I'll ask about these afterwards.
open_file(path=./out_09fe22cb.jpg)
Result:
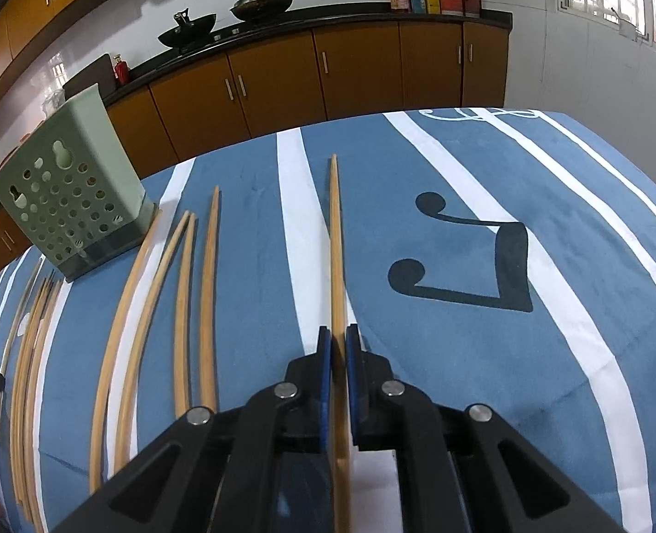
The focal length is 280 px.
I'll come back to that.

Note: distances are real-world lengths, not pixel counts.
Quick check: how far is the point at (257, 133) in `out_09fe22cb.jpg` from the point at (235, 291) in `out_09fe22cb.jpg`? 126.3 cm.
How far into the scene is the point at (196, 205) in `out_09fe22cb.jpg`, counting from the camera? 22.9 cm.
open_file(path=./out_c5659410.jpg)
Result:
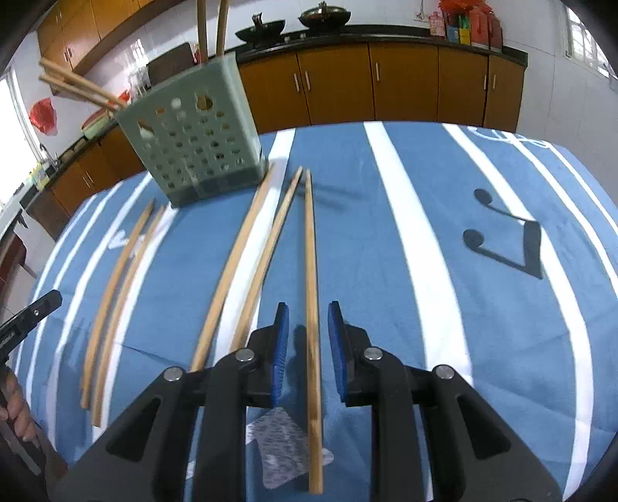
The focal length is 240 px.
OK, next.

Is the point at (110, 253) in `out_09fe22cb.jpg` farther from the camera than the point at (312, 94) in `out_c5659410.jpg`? No.
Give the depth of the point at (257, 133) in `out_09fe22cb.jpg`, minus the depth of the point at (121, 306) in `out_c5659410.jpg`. 103.4 cm.
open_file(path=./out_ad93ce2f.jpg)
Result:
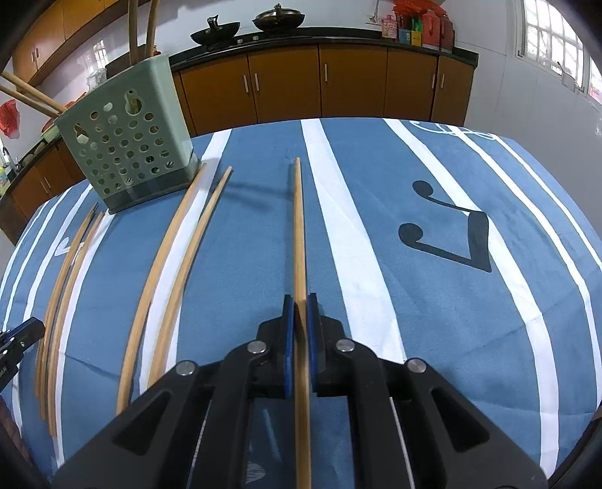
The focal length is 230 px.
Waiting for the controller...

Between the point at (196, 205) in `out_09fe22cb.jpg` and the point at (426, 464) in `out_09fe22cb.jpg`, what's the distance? 24.8 cm.
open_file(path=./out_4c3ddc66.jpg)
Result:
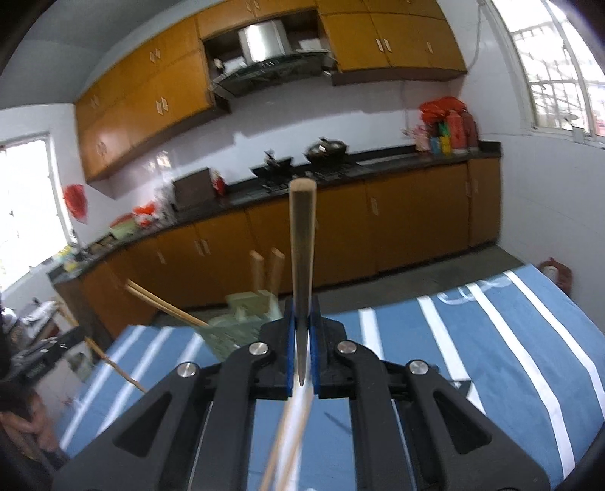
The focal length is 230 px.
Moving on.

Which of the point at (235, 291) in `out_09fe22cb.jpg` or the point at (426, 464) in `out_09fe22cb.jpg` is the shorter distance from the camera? The point at (426, 464) in `out_09fe22cb.jpg`.
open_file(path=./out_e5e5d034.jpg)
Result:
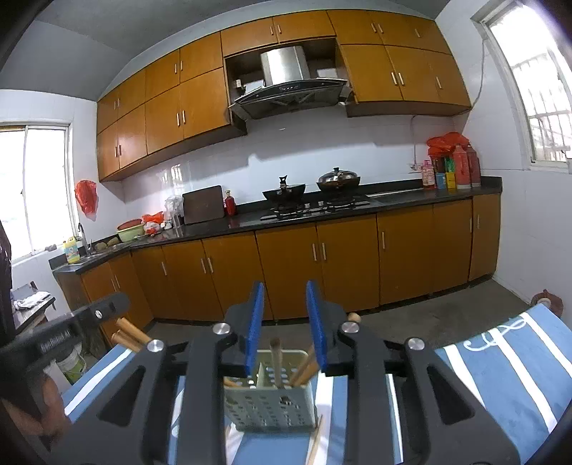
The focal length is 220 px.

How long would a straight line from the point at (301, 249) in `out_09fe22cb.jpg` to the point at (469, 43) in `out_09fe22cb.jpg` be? 162.9 cm.
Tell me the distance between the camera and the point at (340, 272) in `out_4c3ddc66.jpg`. 157.4 cm.
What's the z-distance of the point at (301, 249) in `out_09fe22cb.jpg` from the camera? 17.4 cm.
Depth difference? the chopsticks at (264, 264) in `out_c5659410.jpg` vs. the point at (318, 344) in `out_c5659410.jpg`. 4.2 cm.
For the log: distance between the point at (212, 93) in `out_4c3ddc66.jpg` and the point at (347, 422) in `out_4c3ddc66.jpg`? 183.8 cm.
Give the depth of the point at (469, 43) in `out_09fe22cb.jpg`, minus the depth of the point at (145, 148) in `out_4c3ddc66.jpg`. -61.6 cm.
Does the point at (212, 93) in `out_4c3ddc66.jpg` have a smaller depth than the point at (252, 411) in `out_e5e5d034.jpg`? No.
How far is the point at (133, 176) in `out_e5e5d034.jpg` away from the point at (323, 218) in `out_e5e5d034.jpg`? 212.0 cm.
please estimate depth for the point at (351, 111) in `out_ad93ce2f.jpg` 121.4 cm.
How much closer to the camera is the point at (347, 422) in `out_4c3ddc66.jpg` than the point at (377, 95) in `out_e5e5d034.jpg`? 98.9 cm.
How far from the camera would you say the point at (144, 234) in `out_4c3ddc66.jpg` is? 151.1 cm.
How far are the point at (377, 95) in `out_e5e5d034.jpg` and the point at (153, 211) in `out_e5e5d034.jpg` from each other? 232.1 cm.
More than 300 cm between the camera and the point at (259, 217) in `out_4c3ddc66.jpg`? No.
